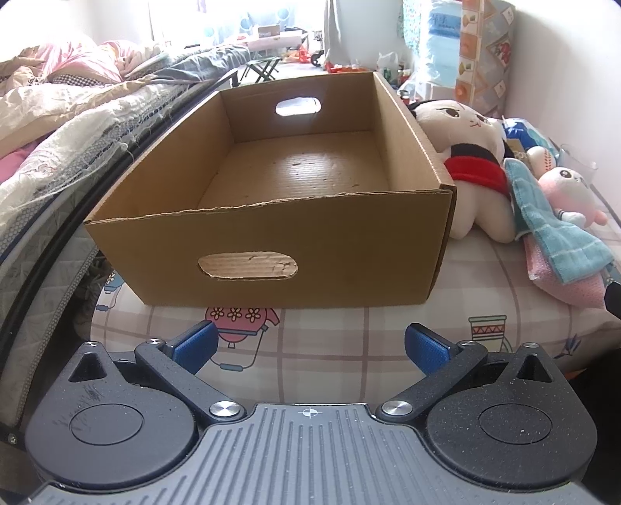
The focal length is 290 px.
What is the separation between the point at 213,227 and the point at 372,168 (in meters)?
0.277

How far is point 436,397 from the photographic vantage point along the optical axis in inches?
2.50

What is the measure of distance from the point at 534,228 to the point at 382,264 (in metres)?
0.158

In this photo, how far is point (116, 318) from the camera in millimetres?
268

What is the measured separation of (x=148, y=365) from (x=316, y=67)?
10.629ft

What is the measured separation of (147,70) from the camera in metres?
0.705

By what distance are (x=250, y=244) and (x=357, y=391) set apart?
0.139 metres

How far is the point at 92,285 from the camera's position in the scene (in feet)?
2.048

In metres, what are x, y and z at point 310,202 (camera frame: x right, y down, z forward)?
(-0.001, -0.030, 0.162)

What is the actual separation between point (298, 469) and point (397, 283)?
0.184 metres

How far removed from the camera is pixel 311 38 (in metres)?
2.652

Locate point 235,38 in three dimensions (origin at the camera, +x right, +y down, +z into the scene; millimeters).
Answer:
(-696, -1962, 2021)

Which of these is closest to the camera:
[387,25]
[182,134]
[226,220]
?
[226,220]

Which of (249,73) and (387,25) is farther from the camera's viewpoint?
(249,73)

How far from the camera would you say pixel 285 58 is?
2929mm

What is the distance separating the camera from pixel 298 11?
2.688m

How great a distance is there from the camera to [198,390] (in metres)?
0.067

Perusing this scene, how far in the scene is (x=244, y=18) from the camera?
8.941 feet

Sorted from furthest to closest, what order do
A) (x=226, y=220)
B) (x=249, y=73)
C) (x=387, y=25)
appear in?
(x=249, y=73) > (x=387, y=25) > (x=226, y=220)

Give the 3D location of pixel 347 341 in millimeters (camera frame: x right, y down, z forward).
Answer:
(28, 69, 228)

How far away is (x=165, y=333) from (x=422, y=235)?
24.4 cm

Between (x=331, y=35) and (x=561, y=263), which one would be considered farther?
(x=331, y=35)

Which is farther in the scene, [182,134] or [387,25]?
[387,25]
